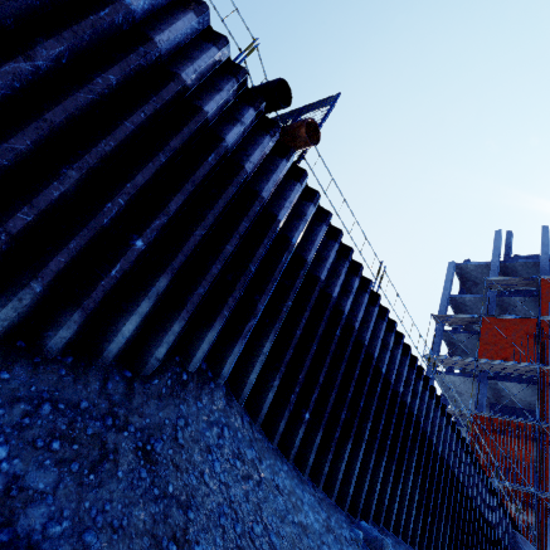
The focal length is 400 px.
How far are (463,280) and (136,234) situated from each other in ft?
140

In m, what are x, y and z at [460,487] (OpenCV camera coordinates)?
(5.35, 6.03, 12.24)

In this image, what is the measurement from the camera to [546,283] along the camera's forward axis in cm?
3147

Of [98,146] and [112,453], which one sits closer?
[112,453]

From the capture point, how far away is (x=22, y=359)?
142 inches

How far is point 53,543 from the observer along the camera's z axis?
2687mm

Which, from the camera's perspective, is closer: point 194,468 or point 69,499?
point 69,499

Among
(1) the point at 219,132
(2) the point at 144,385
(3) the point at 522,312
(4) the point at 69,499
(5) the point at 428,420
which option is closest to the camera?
(4) the point at 69,499

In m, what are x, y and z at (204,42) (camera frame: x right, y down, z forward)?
(-0.99, -3.31, 5.38)

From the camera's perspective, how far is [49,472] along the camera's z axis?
3.01 m

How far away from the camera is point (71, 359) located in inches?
157

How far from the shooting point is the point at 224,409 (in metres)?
5.12

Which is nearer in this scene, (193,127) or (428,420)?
(193,127)

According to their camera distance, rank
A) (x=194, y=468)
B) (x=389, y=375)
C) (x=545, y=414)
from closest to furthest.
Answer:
(x=194, y=468) → (x=389, y=375) → (x=545, y=414)

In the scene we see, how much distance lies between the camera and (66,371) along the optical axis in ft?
12.5

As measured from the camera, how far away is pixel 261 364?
5.98m

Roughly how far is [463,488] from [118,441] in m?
12.3

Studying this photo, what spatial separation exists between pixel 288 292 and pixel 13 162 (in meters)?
4.12

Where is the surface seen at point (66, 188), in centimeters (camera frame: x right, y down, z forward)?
(-204, -87, 392)

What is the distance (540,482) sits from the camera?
25433mm

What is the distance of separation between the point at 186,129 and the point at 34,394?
3349 mm

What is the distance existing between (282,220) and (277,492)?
3726mm

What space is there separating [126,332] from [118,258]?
79 cm
